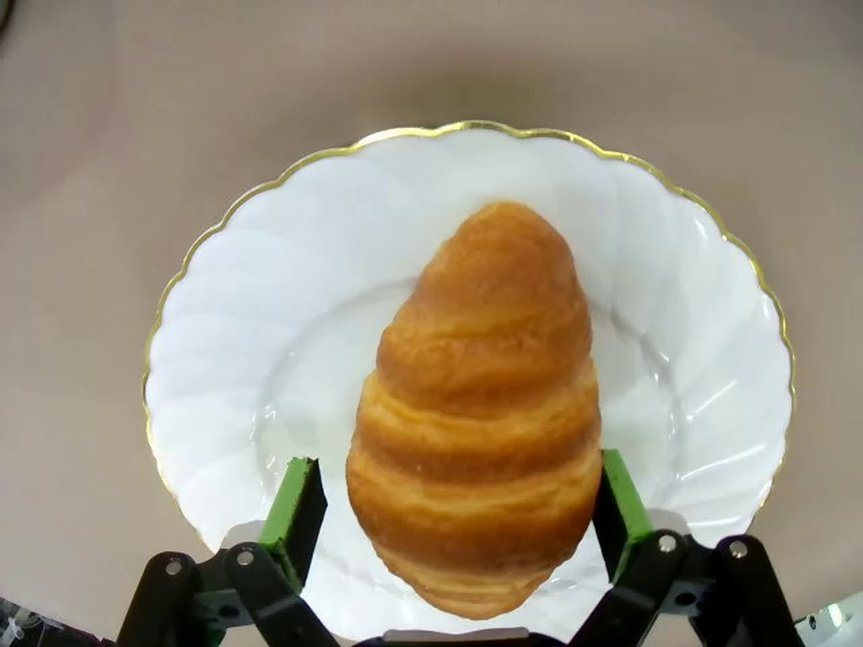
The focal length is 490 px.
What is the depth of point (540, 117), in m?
0.112
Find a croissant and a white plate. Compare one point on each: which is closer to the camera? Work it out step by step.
Croissant: pixel (476, 411), depth ~ 10.3 cm
White plate: pixel (243, 337), depth ~ 13.2 cm
Depths: 10.3 < 13.2
Closer: croissant
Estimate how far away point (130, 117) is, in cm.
11.7
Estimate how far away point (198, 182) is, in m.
0.125
